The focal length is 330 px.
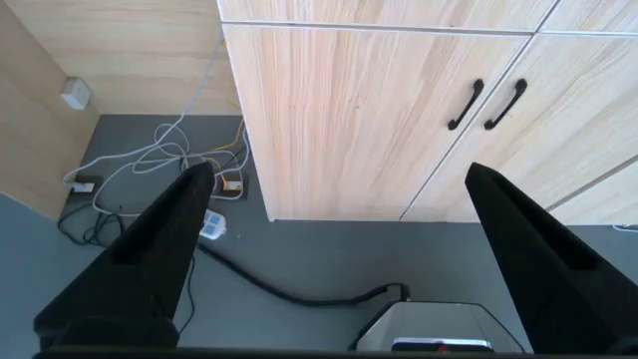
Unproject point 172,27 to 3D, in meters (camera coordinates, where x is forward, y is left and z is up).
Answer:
(0.936, 0.418, 0.442)

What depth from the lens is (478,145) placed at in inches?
28.25

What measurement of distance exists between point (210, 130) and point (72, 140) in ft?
1.450

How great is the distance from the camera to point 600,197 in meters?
0.984

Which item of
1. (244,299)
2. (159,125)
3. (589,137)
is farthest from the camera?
(159,125)

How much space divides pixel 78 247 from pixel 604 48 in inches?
53.59

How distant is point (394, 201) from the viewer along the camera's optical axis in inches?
37.84

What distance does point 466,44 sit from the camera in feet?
1.611

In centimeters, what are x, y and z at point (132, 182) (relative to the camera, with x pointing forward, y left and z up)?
(111.2, 63.4, 0.3)

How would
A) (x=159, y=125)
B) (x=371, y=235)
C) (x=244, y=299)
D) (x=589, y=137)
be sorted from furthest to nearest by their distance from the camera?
(x=159, y=125), (x=371, y=235), (x=244, y=299), (x=589, y=137)

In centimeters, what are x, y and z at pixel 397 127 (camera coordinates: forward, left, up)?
(65.6, -15.0, 11.2)

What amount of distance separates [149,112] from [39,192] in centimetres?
43.1

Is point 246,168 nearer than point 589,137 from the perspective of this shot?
No

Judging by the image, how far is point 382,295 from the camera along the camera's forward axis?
1.005 metres

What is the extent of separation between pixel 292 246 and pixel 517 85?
749mm

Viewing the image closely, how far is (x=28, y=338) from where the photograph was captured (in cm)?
92.8

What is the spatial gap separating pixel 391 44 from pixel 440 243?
0.789m

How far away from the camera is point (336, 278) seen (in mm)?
1024

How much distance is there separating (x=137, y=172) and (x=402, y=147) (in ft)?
2.966

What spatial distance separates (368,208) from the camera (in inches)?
39.37

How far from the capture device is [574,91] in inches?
23.03

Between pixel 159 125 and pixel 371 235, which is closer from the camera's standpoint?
pixel 371 235
